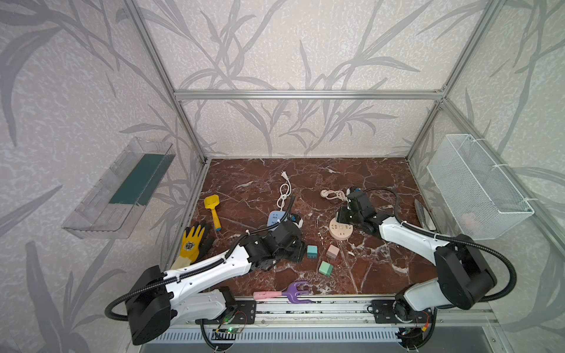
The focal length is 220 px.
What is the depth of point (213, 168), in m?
1.193
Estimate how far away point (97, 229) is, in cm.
62.0
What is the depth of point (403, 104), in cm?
103.5
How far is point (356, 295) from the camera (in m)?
0.797
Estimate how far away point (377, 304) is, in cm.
76.4
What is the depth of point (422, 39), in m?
0.824
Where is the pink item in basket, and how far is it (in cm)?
(468, 219), 76.1 cm
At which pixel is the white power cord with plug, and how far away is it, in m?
(285, 189), 1.097 m
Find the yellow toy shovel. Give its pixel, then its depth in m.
(210, 202), 1.026 m
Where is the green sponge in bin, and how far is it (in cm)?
(140, 186), 64.1 cm
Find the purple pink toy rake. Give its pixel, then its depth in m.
(292, 292), 0.786 m
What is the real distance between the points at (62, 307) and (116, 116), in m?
0.535
